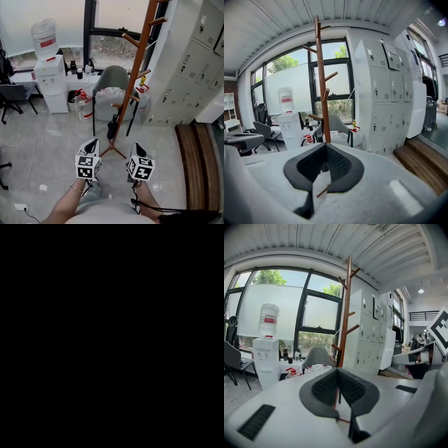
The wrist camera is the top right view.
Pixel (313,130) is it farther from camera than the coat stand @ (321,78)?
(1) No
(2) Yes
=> (2) Yes
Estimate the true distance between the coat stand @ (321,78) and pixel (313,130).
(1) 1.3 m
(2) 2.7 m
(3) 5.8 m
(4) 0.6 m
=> (1) 1.3 m
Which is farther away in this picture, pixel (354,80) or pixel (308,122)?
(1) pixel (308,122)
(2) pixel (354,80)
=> (1) pixel (308,122)
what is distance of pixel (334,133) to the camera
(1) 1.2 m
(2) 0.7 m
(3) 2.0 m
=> (1) 1.2 m
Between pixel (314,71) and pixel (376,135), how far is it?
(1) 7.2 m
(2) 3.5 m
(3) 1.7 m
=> (3) 1.7 m
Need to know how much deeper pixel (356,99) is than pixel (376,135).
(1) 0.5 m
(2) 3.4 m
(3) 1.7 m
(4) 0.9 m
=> (1) 0.5 m
